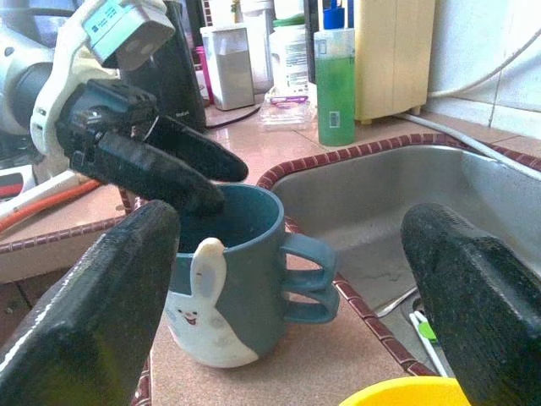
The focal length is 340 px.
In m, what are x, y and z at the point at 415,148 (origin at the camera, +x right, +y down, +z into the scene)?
(0.233, -0.076, 0.549)

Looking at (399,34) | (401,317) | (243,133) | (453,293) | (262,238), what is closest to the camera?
(453,293)

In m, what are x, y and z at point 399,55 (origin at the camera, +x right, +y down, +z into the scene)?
(0.215, -0.236, 0.571)

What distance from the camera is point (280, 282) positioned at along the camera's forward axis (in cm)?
18.6

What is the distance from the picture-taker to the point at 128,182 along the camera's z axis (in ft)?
0.577

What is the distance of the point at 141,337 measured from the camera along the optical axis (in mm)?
71

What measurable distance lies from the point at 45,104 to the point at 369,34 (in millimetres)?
492

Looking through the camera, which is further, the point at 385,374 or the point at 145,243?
the point at 385,374

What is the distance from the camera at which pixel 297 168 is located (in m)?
0.508

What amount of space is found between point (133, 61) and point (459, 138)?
484 mm

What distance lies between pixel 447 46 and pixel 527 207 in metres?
0.321

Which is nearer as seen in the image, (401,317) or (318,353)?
(318,353)

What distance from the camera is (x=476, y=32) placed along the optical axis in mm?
539

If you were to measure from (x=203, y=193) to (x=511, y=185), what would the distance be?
44.1 centimetres

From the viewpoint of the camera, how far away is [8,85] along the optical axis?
0.209 metres

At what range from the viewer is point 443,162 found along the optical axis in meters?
0.533

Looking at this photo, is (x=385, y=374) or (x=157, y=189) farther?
(x=385, y=374)

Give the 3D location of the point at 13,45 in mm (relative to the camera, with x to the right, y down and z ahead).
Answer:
(-163, -95, 214)

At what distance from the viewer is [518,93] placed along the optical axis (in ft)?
1.645

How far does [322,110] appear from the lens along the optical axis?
53.9cm

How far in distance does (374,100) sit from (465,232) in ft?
1.815

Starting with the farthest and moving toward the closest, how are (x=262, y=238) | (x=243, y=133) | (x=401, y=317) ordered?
(x=243, y=133)
(x=401, y=317)
(x=262, y=238)

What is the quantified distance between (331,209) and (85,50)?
0.422 meters
